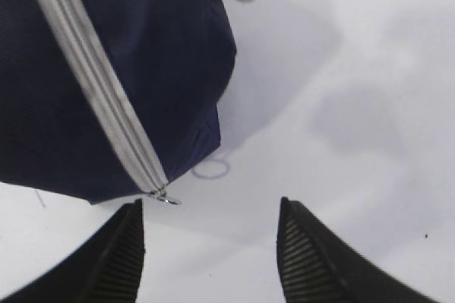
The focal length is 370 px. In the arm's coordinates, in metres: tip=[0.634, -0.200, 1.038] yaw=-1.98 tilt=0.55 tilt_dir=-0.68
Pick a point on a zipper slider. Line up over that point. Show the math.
Zipper slider: at (163, 197)
Spot straight below the gripper: (166, 198)
Error right in the image ≈ -0.003 m
Error up in the image ≈ 0.001 m
Image right, in the arm's axes = (cos(yaw), sin(yaw)) = (cos(-1.98), sin(-1.98)) = (-0.398, -0.917)
Image up, in the arm's axes = (-sin(yaw), cos(yaw)) = (0.917, -0.398)
Move = error right · image right + error up · image up = -0.003 · (-0.398, -0.917) + 0.001 · (0.917, -0.398) = (0.002, 0.002) m
New position = tip + move = (0.634, -0.200) + (0.002, 0.002) = (0.636, -0.198) m
Distance to move = √(0.002² + 0.002²) = 0.003 m
Lined up to begin with (within 0.02 m)? 0.003 < 0.02, so yes
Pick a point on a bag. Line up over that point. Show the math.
Bag: at (99, 76)
Spot straight below the gripper: (166, 198)
Error right in the image ≈ -0.038 m
Error up in the image ≈ 0.054 m
Image right, in the arm's axes = (cos(yaw), sin(yaw)) = (cos(-1.98), sin(-1.98)) = (-0.398, -0.917)
Image up, in the arm's axes = (-sin(yaw), cos(yaw)) = (0.917, -0.398)
Move = error right · image right + error up · image up = -0.038 · (-0.398, -0.917) + 0.054 · (0.917, -0.398) = (0.065, 0.013) m
New position = tip + move = (0.634, -0.200) + (0.065, 0.013) = (0.699, -0.187) m
Distance to move = √(0.065² + 0.013²) = 0.066 m
Lined up to begin with (within 0.02 m)? 0.066 ≥ 0.02, so no
